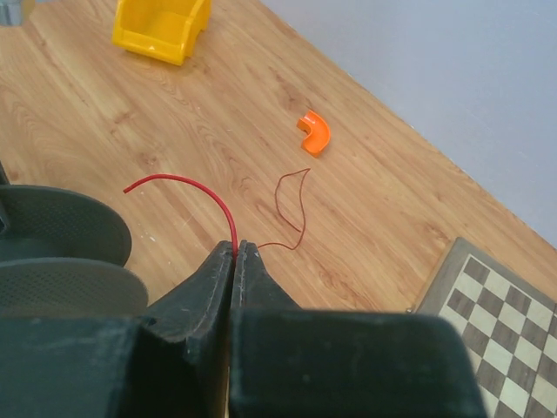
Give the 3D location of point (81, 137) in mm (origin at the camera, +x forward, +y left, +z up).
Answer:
(504, 279, 102)

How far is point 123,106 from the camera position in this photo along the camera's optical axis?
55.1 centimetres

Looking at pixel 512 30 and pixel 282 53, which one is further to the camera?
pixel 282 53

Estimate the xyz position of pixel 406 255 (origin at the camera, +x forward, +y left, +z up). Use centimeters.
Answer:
(53.5, -17.5, -6.5)

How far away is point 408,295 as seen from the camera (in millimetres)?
501

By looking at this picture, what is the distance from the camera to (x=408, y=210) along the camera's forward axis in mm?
581

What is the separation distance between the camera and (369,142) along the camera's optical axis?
0.643 m

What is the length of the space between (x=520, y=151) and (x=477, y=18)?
0.663ft

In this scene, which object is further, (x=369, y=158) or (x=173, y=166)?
(x=369, y=158)

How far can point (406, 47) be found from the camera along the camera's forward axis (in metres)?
0.629

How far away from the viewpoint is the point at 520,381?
44.8 cm

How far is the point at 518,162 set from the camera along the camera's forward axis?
1.944ft

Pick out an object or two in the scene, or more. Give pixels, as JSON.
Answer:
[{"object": "cable", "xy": [209, 191]}]

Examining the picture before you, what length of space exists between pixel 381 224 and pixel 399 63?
29.2cm

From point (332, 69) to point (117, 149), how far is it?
0.438 metres

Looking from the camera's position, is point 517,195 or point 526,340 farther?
point 517,195

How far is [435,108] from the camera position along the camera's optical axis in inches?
25.38

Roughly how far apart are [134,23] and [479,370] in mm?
710
